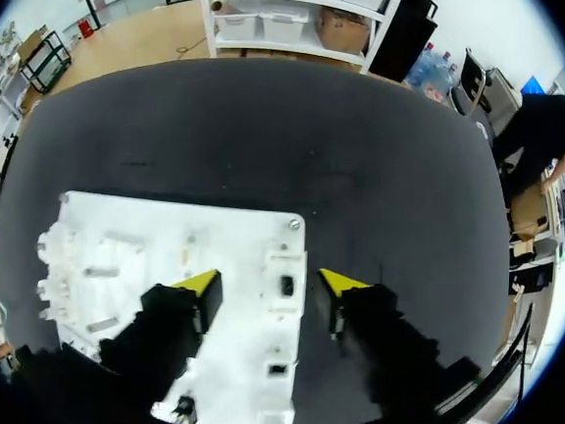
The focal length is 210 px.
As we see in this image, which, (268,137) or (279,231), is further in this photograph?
(268,137)

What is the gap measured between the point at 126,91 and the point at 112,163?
0.427ft

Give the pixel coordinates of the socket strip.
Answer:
(282, 263)

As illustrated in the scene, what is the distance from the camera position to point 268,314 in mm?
141

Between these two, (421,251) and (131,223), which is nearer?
(131,223)

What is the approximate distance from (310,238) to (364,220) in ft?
0.188

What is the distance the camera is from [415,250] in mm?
188

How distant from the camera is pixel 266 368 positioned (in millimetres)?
142

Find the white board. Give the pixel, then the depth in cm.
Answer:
(172, 236), 16.4 cm

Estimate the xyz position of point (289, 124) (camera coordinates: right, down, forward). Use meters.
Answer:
(0.008, -0.094, 0.209)

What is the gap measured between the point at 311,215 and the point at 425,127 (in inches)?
9.13

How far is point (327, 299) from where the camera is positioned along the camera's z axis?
8.9cm

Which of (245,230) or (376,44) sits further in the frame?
(376,44)

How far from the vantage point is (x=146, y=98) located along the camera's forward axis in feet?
0.666

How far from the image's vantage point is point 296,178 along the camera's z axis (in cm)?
19.4

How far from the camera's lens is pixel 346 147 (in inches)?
8.22

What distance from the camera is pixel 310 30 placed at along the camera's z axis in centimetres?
106.6

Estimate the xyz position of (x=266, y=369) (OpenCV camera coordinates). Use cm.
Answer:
(-1.3, 13.8, 14.2)

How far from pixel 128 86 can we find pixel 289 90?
0.247m
